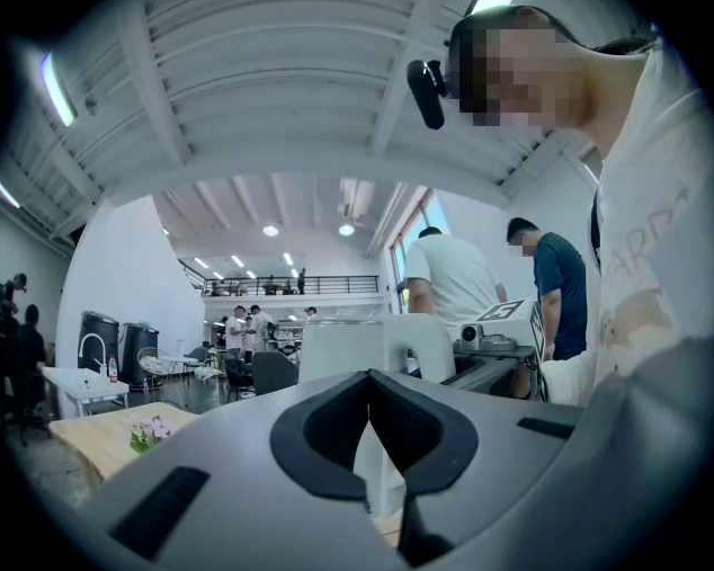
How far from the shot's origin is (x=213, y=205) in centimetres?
498.2

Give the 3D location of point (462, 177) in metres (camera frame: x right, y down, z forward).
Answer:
(1.310, -1.358, 1.707)

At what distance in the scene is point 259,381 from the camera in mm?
1354

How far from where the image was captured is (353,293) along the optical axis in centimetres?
697.1

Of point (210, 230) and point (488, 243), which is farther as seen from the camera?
point (210, 230)

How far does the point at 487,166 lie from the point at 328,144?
1986 millimetres

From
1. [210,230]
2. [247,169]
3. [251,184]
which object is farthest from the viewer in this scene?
[210,230]

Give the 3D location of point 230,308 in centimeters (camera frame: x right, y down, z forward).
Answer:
(-474.5, 84.1, 550.9)

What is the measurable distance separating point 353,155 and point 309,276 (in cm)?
580.5

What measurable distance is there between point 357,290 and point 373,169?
5.829 metres

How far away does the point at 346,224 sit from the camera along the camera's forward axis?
255.51 inches

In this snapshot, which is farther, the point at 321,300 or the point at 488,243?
the point at 321,300

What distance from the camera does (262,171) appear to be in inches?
52.28

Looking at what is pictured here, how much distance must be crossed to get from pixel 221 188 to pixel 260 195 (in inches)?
57.38

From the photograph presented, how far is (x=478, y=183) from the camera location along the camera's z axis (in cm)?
177.4

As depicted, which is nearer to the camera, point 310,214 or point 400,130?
point 400,130

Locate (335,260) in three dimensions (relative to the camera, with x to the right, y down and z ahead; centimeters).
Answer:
(-94.0, -106.3, 718.3)

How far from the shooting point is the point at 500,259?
7.190 ft

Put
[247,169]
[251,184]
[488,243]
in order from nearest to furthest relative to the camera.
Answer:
[247,169], [488,243], [251,184]

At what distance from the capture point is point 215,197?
481.9 cm

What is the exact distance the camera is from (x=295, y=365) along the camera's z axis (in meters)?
1.426

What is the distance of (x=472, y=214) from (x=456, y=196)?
1.991 feet

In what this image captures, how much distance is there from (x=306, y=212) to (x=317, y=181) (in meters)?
1.656
